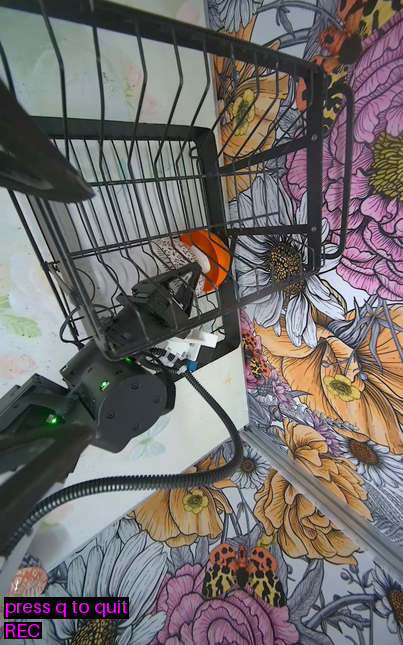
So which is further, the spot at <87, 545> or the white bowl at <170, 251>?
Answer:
the spot at <87, 545>
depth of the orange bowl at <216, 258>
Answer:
14.5 in
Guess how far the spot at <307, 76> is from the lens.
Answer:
8.7 in
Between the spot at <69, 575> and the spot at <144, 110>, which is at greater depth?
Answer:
the spot at <69, 575>
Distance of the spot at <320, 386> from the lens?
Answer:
19.0 in
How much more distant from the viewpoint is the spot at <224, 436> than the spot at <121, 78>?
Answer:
13.5 in
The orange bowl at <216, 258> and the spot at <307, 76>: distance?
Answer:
8.6 in
